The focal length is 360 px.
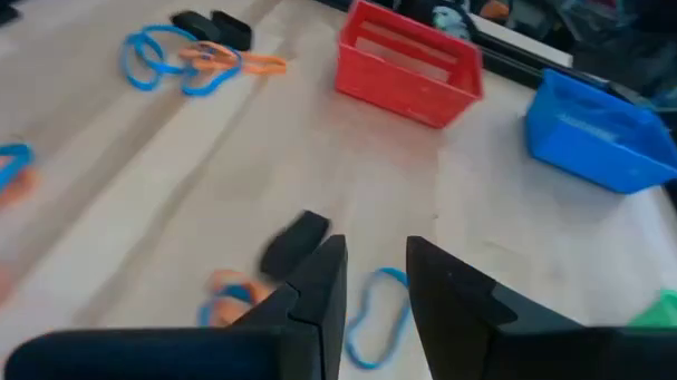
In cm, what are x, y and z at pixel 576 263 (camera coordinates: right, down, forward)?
(21.6, 6.7, 32.5)

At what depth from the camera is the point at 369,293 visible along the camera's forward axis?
250mm

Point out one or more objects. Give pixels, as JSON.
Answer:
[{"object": "orange band", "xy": [231, 276]}, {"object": "blue rubber band", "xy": [375, 313]}, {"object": "black band", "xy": [296, 242]}]

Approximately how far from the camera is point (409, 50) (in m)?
0.435

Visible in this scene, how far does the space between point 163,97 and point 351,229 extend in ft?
0.640

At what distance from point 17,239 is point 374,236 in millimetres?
224

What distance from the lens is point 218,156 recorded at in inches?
11.27

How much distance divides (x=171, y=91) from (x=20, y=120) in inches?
4.15

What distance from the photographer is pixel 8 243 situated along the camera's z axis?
0.205 metres

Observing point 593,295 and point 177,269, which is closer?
point 177,269

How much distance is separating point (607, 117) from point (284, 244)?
454 mm

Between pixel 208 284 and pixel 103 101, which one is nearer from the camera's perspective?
pixel 208 284

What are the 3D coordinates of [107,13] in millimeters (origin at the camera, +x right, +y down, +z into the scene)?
(-228, -174, 356)

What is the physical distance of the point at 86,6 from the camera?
35.4 centimetres

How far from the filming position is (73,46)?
31.4 centimetres

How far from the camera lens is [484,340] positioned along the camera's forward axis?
0.061m

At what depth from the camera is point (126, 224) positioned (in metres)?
0.231

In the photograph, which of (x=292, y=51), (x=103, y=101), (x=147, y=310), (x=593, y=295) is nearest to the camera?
(x=147, y=310)
